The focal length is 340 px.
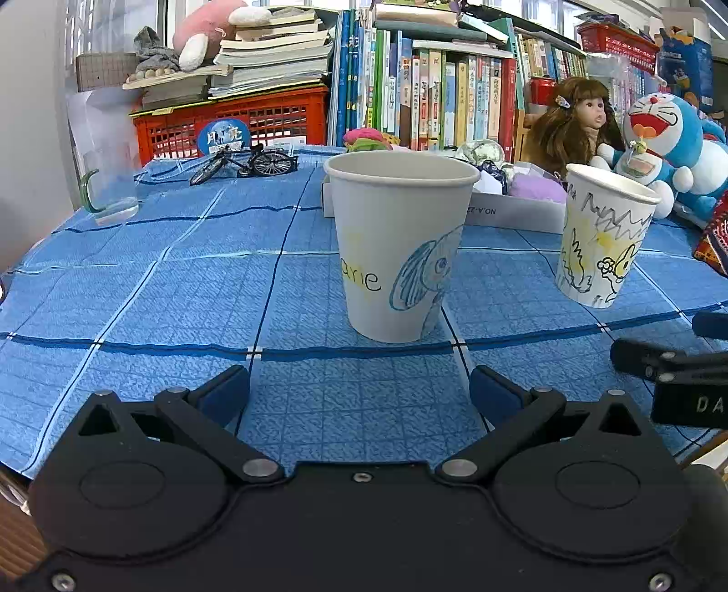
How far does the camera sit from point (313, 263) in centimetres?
25.0

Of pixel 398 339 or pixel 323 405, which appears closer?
pixel 323 405

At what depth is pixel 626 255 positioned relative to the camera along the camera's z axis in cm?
18.1

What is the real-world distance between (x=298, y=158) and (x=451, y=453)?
21.05 inches

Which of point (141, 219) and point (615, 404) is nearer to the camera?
point (615, 404)

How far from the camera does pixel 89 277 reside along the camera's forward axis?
231 millimetres

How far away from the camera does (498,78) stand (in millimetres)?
542

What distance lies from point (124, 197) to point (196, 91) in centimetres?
26.1

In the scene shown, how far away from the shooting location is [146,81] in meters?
0.423

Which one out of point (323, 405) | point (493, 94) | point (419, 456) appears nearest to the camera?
point (419, 456)

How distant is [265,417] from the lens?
0.454 feet

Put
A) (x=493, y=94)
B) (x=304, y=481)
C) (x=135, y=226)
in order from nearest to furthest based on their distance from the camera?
1. (x=304, y=481)
2. (x=135, y=226)
3. (x=493, y=94)

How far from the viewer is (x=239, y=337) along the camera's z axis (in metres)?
0.182

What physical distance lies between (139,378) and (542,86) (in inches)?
29.31

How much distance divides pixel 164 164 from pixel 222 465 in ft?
2.115

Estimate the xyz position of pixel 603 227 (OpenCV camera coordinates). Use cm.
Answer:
(15.7, -3.9, 17.9)

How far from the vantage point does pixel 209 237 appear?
29.1 centimetres

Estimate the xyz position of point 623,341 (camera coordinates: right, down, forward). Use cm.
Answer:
(14.3, 2.9, 14.5)

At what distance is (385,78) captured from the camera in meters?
0.539

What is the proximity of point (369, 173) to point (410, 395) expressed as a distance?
121mm

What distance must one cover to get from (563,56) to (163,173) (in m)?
0.866

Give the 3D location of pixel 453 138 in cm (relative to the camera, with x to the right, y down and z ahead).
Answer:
(18.3, -30.1, 62.5)

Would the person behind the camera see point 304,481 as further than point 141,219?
No
